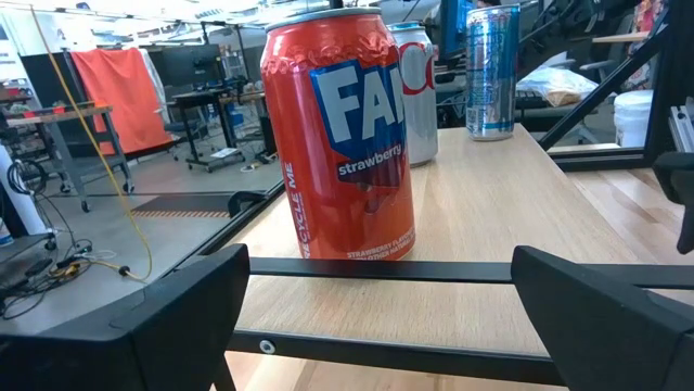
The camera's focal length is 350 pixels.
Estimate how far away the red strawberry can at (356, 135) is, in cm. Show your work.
True span ≈ 7.0 cm
Opposite edges: (278, 147), (405, 129)
Span in the image = √((405 - 278)² + (147 - 129)²) = 128 px
Distance from the camera = focal length × true span / span in the image = 350 × 7.0 / 128 = 19.1 cm
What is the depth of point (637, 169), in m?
0.657
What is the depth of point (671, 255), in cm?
41.0
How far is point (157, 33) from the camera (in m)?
5.091
